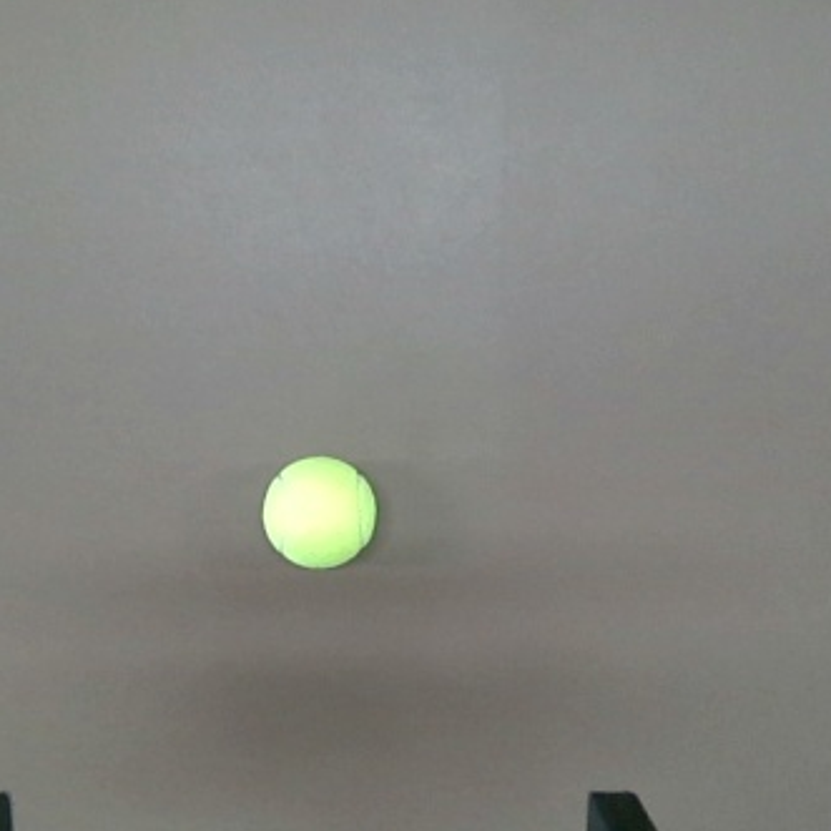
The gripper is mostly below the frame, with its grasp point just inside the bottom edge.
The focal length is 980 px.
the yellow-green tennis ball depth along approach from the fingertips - 39.7 cm
